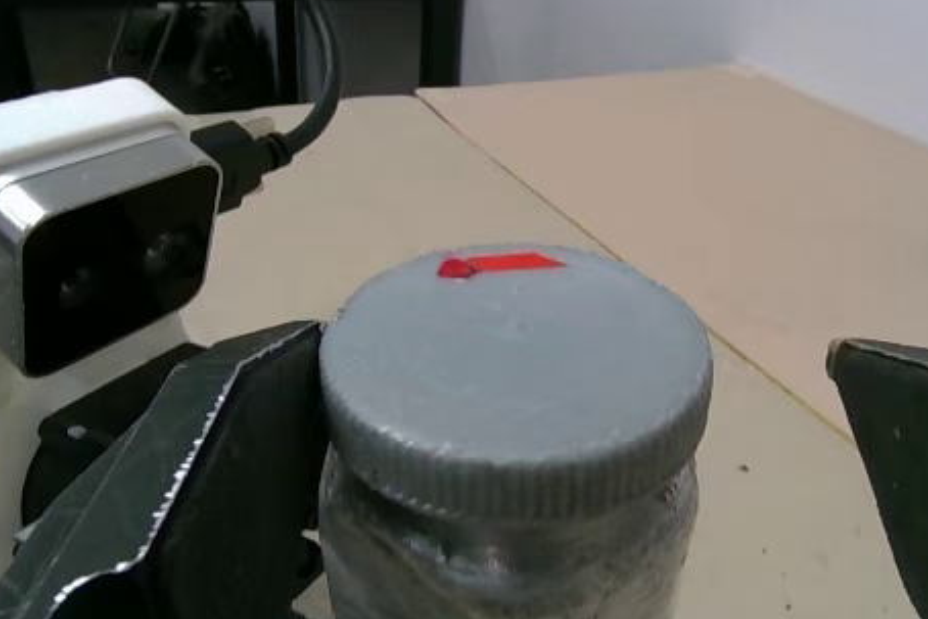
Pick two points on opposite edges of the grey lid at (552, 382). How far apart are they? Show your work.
True size ~ 4.3 cm
Edge pixels: (321, 382), (710, 382)
Apparent size = 710 - 321 = 389 px
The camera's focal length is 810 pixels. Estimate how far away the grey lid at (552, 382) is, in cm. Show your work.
Distance from the camera = focal length * true size / apparent size = 810 * 4.3 / 389 = 9.0 cm
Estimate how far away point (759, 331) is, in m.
0.423
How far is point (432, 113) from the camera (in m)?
0.693
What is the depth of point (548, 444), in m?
0.076
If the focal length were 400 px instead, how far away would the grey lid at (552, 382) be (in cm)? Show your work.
Distance from the camera = focal length * true size / apparent size = 400 * 4.3 / 389 = 4.4 cm
